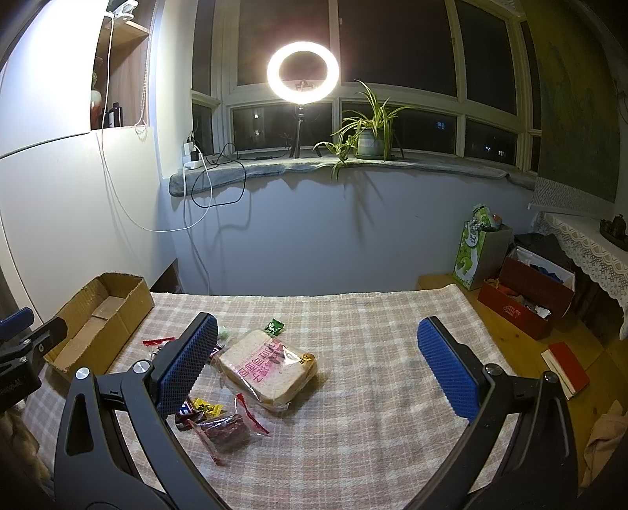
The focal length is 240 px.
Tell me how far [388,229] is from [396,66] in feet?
3.960

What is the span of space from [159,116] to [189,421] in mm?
906

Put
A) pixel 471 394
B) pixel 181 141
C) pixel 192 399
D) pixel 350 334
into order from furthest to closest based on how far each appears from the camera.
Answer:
pixel 181 141, pixel 350 334, pixel 192 399, pixel 471 394

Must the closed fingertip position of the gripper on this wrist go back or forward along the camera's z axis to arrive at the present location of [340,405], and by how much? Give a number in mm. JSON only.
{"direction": "forward", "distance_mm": 109}

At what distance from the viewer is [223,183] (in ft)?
2.410

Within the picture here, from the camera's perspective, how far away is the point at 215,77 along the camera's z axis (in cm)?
112.5

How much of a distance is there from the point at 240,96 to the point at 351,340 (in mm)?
1481

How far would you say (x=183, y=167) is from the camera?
0.793 metres

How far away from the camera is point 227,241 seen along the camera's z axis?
82.9 centimetres

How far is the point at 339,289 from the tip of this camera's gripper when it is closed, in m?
0.804

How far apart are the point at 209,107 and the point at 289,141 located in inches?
22.08

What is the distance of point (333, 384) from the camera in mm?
268

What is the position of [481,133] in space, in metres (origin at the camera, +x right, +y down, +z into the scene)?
(1.235, -0.846, 1.338)

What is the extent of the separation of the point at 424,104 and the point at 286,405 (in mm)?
1714

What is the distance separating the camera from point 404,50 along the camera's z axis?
44.20 inches

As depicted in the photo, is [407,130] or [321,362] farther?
[407,130]

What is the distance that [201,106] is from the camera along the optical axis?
1.089 m

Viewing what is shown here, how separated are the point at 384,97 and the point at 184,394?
164.2cm

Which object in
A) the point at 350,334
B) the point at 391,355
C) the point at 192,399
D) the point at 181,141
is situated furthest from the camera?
the point at 181,141

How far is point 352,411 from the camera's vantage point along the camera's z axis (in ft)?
0.749

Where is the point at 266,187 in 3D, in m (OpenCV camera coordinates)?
(-0.157, -0.194, 0.753)

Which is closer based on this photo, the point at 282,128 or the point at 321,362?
the point at 321,362

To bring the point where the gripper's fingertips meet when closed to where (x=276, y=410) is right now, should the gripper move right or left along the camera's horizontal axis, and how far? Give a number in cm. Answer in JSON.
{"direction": "left", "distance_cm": 4.3}

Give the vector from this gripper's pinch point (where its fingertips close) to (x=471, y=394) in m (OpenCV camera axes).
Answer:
(0.051, 0.012, -0.073)

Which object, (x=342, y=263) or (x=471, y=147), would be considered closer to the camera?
(x=342, y=263)

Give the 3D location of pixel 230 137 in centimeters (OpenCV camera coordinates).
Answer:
(-53.4, -69.3, 135.2)

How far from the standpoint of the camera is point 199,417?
20.3cm
